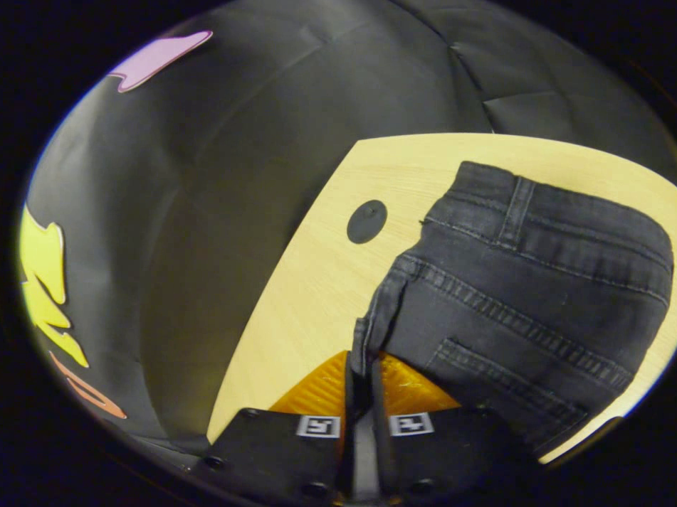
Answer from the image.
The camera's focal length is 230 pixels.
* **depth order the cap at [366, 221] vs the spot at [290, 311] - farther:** The spot at [290, 311].
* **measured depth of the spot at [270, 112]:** 30.1 cm.
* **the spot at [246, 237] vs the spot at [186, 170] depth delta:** 11.0 cm.
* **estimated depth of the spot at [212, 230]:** 34.4 cm.
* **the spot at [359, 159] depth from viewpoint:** 34.8 cm.
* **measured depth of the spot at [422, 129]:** 41.0 cm.
